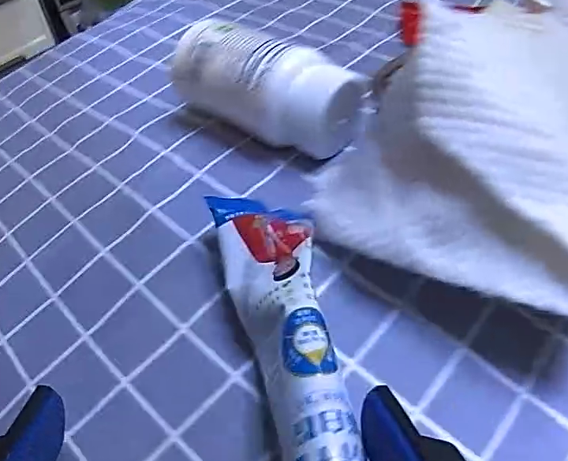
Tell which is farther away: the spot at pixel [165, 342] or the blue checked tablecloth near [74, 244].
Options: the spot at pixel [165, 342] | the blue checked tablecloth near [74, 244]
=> the blue checked tablecloth near [74, 244]
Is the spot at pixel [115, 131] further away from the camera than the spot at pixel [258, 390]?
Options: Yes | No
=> Yes
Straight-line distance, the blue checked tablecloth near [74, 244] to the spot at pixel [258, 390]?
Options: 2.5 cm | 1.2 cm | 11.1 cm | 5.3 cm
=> 11.1 cm
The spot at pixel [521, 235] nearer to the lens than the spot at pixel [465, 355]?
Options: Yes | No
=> Yes
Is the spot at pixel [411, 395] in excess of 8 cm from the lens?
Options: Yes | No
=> Yes
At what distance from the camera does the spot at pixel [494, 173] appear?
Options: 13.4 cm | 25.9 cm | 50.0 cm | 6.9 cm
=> 13.4 cm
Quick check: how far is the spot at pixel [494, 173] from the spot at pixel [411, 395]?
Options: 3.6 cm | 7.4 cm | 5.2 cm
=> 7.4 cm
